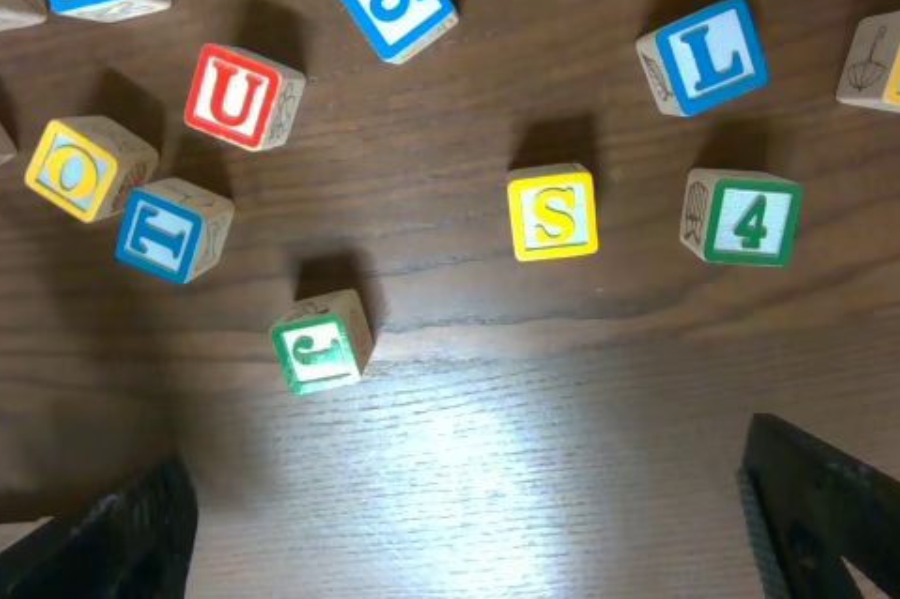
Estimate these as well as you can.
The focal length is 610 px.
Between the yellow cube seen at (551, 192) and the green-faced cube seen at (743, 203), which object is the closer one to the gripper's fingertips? The yellow cube.
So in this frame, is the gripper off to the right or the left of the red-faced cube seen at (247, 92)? Right.
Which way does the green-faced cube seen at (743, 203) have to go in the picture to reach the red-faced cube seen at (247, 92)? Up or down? Up.
